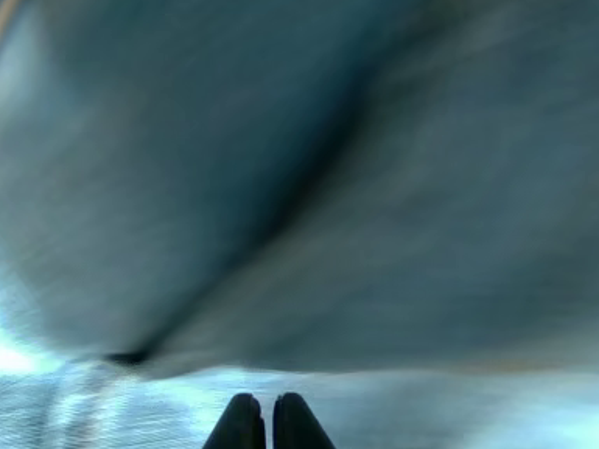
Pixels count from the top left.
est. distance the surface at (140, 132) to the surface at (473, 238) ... 94 millimetres.
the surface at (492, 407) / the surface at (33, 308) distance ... 163 millimetres.
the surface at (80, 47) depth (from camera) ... 95 millimetres.
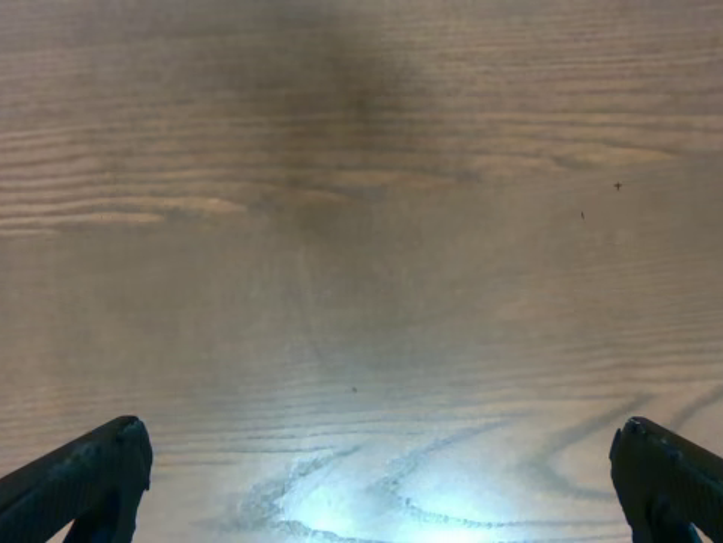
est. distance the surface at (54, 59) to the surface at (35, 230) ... 132 millimetres.
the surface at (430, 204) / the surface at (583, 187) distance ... 123 millimetres.
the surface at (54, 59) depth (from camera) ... 381 millimetres.
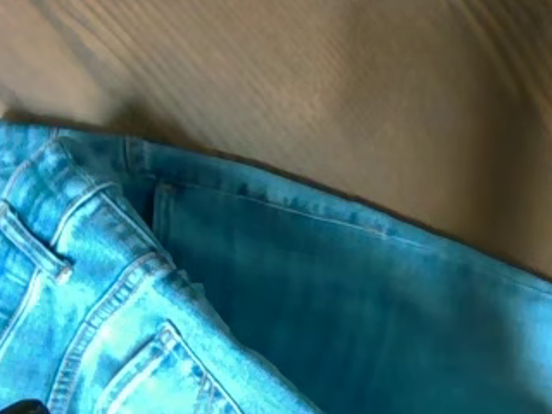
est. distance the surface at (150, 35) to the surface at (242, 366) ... 212 millimetres.
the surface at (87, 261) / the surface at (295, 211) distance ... 135 millimetres.
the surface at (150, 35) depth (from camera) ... 360 millimetres.
